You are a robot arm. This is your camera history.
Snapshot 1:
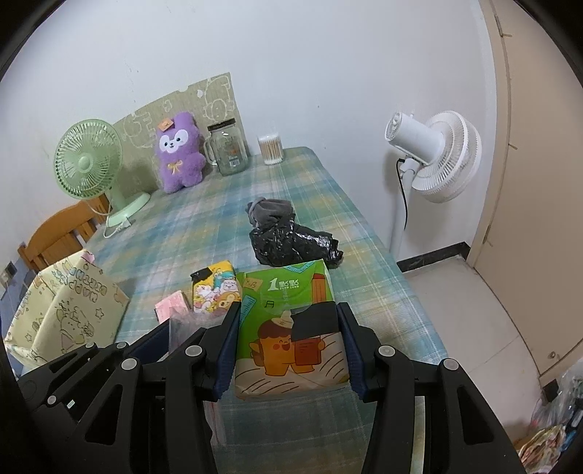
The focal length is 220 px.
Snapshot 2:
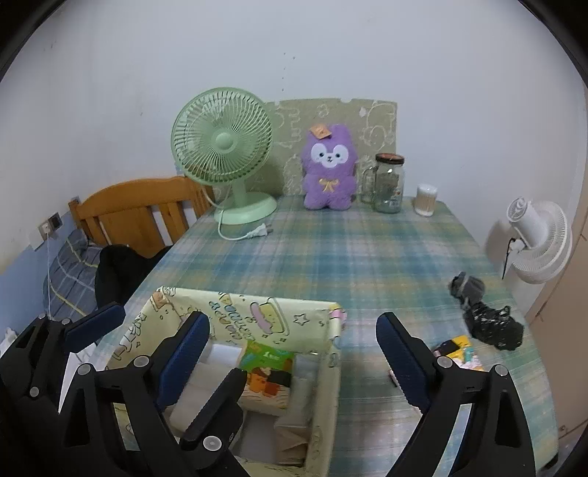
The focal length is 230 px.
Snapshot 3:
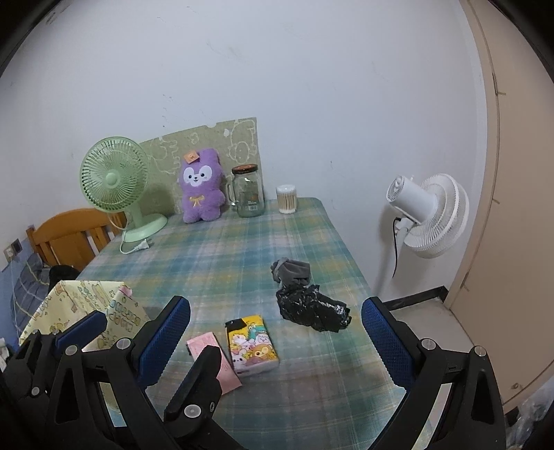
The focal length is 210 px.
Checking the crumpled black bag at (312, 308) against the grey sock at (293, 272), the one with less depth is the crumpled black bag.
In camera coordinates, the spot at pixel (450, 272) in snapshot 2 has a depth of 13.0 in.
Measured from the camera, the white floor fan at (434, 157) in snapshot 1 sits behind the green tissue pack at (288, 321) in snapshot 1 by 14.7 in.
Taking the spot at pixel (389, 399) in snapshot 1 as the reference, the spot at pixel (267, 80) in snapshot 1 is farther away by 17.2 in.
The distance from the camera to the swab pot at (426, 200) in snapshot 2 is 18.9 in.
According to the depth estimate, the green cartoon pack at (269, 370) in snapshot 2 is 7.5 in from the camera.
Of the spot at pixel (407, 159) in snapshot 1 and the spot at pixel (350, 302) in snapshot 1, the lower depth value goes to the spot at pixel (350, 302) in snapshot 1.
